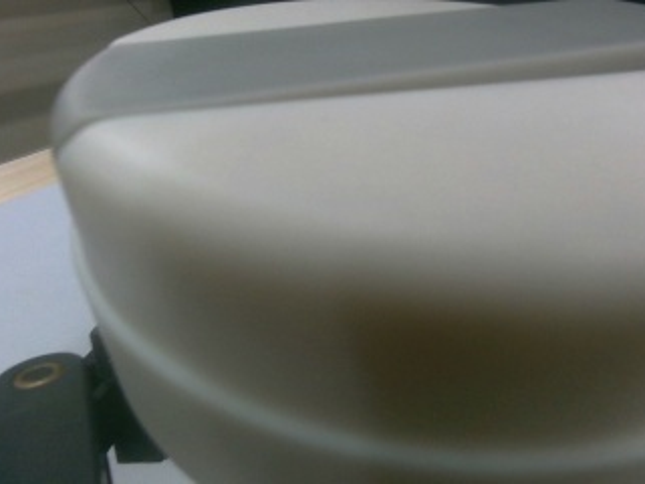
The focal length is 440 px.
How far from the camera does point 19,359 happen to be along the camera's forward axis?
0.161 m

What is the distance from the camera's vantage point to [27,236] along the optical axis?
0.221m

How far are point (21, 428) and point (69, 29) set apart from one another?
143.9 cm

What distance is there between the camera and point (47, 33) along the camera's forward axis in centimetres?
117.2

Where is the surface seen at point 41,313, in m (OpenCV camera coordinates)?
(-0.112, 0.029, 0.180)

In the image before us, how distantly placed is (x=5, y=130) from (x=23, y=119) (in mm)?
50

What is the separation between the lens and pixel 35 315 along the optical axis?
0.587 ft

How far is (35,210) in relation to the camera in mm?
240

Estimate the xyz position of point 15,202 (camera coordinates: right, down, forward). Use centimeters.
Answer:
(-16.8, -2.2, 24.7)

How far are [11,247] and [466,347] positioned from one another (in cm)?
23.1

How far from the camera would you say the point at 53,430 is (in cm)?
5.6

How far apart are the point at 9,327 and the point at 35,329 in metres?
0.010

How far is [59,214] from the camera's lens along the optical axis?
9.35 inches

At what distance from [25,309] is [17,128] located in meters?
1.265

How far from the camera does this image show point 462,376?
0.177 feet

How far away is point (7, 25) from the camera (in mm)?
1109

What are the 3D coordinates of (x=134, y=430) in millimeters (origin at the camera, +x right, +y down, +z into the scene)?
(-30, 30, 72)
